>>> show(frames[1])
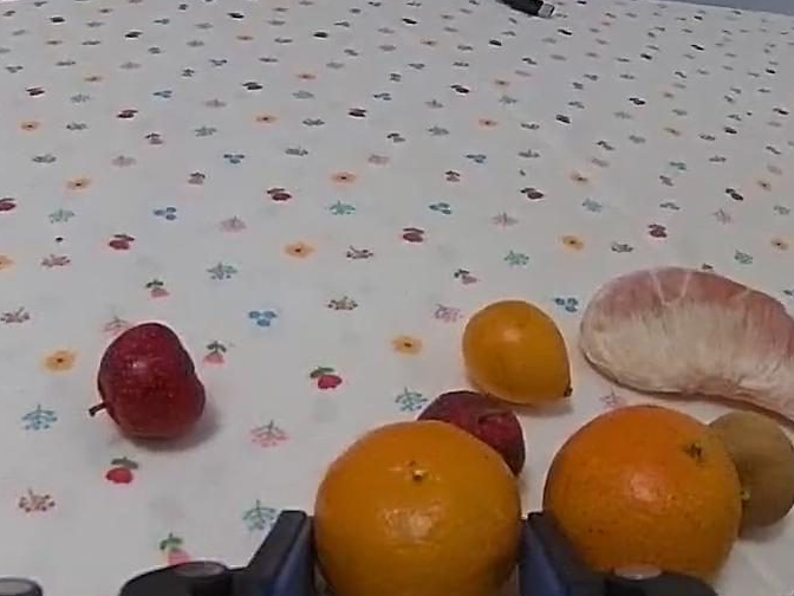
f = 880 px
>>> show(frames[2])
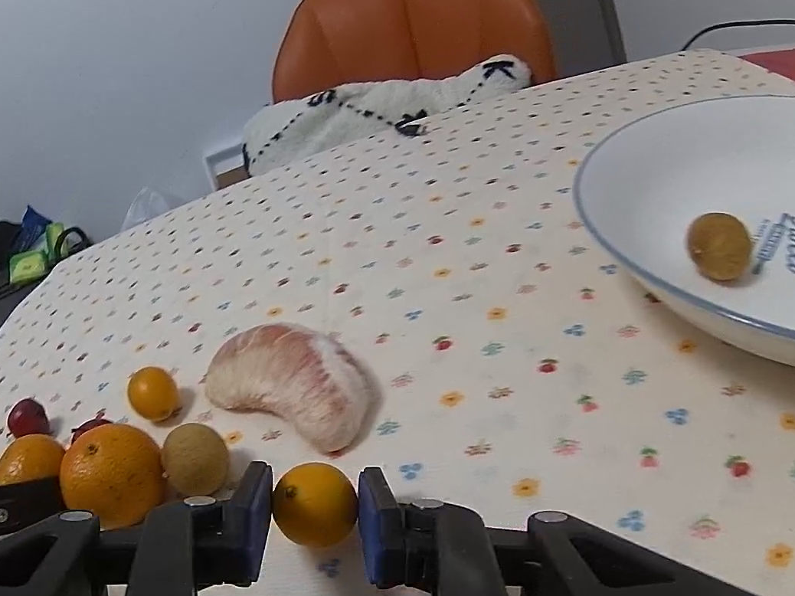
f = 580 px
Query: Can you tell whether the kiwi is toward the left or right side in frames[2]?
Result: left
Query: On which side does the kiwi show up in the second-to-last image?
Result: right
